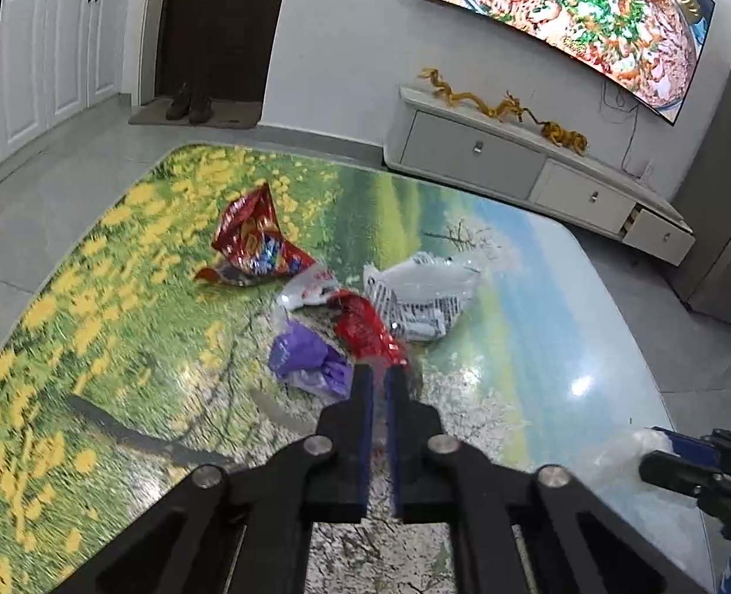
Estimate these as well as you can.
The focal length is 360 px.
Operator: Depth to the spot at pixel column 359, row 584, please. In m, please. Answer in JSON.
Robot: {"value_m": 0.14}
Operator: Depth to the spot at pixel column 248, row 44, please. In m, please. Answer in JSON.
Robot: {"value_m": 1.68}
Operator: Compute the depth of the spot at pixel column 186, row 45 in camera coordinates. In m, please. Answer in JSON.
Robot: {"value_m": 1.66}
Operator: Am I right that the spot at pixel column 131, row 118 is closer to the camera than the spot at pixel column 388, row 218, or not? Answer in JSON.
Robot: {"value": false}
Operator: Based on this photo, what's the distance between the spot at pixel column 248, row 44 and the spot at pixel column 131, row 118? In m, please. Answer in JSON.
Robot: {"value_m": 0.82}
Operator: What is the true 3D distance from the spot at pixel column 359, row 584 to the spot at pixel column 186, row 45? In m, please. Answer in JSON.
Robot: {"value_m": 2.59}
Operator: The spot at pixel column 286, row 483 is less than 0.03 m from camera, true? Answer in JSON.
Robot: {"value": false}
